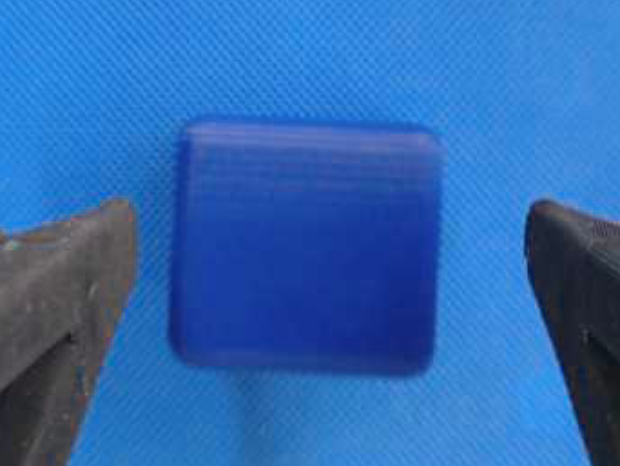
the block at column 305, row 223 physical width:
4.0 cm
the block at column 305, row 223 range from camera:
17.3 cm
